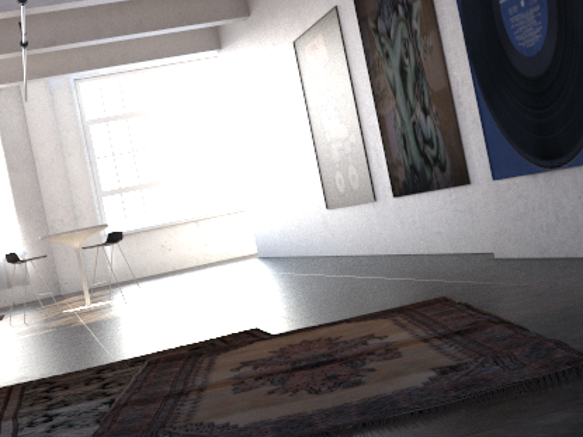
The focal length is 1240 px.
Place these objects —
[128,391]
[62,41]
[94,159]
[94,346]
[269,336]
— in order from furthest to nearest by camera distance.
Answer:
[94,159] → [62,41] → [94,346] → [269,336] → [128,391]

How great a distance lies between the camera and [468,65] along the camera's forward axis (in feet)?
29.9

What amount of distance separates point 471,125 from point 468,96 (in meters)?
0.23

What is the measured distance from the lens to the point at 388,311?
6.78m

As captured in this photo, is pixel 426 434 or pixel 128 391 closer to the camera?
pixel 426 434

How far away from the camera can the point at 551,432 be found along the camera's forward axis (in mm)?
3068

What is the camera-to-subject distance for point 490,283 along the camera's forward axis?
7.40 m

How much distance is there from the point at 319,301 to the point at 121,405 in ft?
12.3

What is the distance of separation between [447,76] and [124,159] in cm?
1359

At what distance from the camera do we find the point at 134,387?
224 inches

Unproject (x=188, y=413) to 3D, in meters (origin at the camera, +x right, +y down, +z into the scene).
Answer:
(-0.36, 0.70, 4.55)

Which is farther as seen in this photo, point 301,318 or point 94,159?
point 94,159

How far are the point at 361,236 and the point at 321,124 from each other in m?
1.60

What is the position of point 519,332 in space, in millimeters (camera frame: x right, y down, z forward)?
(877, 439, 4755)

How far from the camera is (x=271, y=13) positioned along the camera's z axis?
16248mm

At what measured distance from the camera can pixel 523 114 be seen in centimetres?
826

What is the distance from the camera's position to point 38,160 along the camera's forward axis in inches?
882

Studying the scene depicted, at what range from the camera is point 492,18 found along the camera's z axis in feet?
27.7

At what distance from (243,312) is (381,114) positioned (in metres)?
3.76

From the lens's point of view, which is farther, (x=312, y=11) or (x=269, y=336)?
(x=312, y=11)

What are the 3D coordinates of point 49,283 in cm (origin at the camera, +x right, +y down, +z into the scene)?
(-423, 113, 2250)

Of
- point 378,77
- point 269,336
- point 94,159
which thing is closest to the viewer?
point 269,336

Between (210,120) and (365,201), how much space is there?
10.3m
